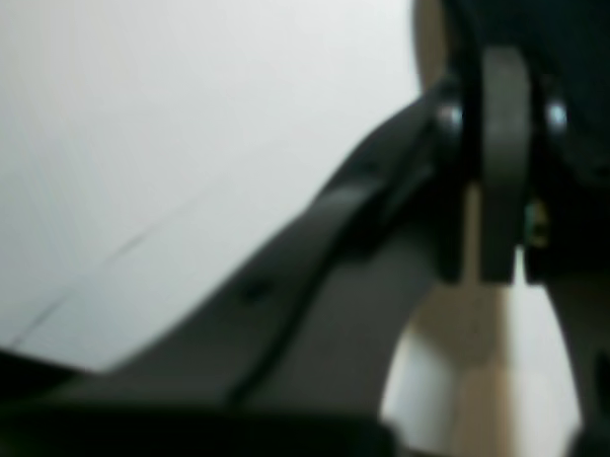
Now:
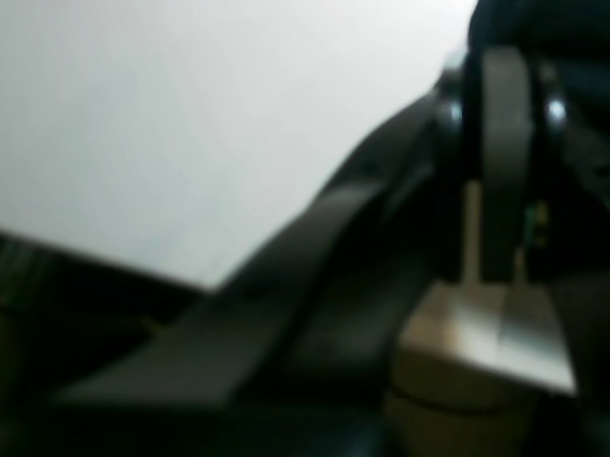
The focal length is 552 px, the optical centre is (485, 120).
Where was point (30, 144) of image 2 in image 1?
out of view
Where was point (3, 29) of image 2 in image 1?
out of view
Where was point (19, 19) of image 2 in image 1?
out of view
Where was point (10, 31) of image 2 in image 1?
out of view
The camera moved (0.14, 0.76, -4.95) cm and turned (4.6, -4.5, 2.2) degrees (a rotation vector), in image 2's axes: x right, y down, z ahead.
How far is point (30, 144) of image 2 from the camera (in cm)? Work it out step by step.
Same point in image 1: out of view, so can't triangulate
Depth ≈ 17.3 cm
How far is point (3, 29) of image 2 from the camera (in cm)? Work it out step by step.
Same point in image 1: out of view, so can't triangulate
Depth ≈ 17.5 cm
